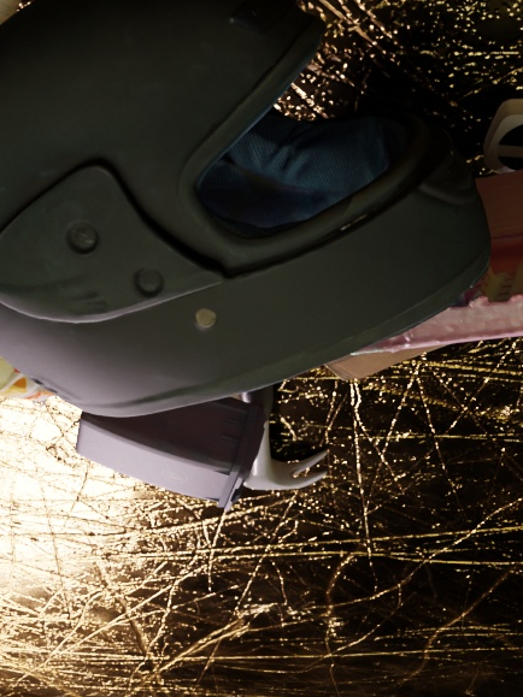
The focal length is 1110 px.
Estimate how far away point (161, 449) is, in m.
0.97
